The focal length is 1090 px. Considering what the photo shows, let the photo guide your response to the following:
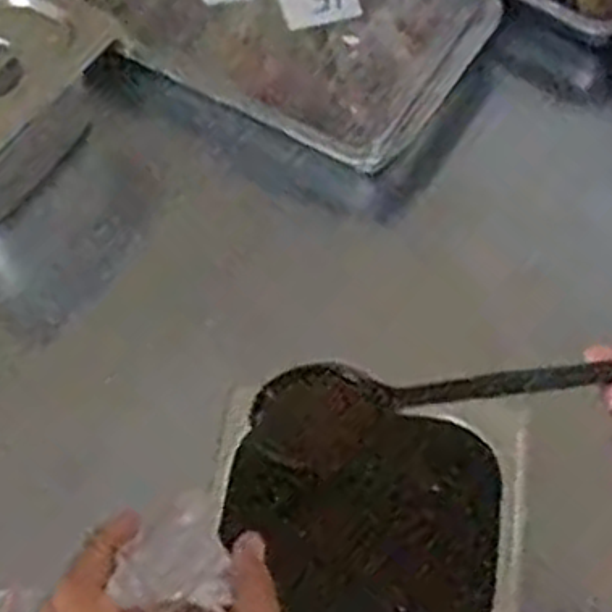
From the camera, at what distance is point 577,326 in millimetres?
870

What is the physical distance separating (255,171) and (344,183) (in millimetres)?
70

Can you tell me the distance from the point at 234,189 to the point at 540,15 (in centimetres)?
29.0

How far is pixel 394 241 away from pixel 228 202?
0.442ft

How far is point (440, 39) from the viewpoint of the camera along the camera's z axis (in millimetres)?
859

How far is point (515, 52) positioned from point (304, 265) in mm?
256

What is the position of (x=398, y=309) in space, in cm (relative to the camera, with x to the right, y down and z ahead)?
(7.5, 0.3, 88.3)

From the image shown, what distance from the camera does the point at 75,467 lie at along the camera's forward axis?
2.822 feet

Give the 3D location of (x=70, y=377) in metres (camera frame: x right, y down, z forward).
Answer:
(-0.182, 0.055, 0.861)

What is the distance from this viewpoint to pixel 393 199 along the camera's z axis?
33.86 inches

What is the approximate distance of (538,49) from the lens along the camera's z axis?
0.907 metres

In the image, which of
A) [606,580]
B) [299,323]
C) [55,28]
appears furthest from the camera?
[299,323]

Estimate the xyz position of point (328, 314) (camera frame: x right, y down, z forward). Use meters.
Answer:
(0.019, 0.007, 0.888)

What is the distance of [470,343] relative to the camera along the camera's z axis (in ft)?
2.880

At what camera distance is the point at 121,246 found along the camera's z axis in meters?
0.866

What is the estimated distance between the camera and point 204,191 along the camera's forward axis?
863mm

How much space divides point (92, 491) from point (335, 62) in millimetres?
383

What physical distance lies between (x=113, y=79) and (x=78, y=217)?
10.7cm

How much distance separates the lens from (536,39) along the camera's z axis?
903 mm

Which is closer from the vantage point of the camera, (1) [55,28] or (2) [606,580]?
(2) [606,580]

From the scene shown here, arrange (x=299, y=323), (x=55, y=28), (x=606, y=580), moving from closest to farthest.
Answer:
(x=606, y=580) < (x=55, y=28) < (x=299, y=323)
